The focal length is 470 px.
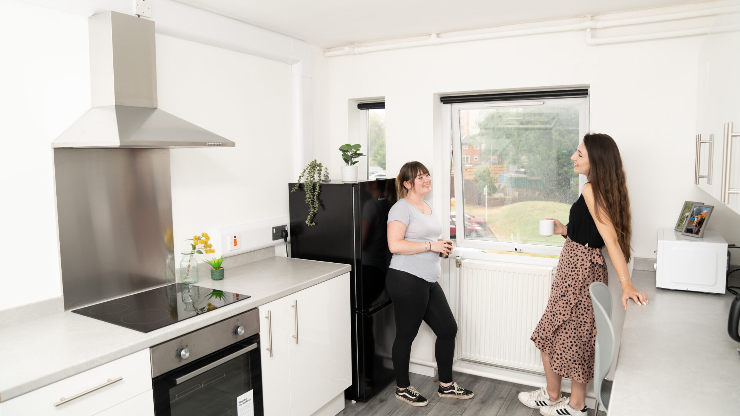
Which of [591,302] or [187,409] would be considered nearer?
[187,409]

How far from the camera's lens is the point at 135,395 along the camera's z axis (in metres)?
1.71

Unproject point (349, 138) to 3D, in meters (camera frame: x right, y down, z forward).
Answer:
(-0.16, -0.54, 3.67)

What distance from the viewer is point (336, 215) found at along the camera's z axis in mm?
2975

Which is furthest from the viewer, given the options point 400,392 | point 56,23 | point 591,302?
point 400,392

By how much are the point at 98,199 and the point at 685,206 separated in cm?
302

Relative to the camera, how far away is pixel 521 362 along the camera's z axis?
3.21 metres

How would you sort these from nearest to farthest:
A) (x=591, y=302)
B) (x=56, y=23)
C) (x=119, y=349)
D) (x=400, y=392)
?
(x=119, y=349), (x=56, y=23), (x=591, y=302), (x=400, y=392)

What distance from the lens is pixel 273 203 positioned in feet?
10.5

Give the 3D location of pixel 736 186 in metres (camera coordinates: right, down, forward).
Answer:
(0.93, -0.06, 1.20)

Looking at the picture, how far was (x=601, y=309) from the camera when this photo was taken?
1.66m

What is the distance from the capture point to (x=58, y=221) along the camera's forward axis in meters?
2.03

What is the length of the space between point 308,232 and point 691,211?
86.7 inches

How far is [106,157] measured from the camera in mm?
2199

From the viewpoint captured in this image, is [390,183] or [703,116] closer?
[703,116]

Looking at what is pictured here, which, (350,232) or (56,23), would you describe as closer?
(56,23)

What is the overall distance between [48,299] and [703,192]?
328cm

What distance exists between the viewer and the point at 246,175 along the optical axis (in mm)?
2975

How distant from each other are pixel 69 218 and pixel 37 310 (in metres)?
0.40

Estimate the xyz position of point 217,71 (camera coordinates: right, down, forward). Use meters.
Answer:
(-0.88, -0.80, 2.75)

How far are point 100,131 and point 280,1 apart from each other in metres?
1.16

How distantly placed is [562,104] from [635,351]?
1.90 meters

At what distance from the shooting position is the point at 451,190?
11.5ft
